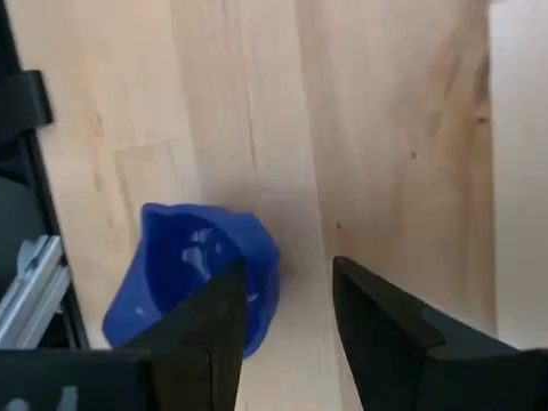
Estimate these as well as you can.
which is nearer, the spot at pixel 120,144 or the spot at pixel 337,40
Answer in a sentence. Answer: The spot at pixel 337,40 is nearer.
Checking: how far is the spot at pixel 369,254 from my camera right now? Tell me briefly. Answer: Roughly 10.1 centimetres from the viewpoint.
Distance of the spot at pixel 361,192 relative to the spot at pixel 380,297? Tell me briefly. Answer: approx 2.9 centimetres
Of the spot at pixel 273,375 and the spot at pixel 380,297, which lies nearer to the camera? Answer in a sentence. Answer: The spot at pixel 380,297 is closest.
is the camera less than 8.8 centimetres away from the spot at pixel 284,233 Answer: no
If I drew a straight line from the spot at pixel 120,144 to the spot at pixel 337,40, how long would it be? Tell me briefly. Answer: Close to 8.7 centimetres.
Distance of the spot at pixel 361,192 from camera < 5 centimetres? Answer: no
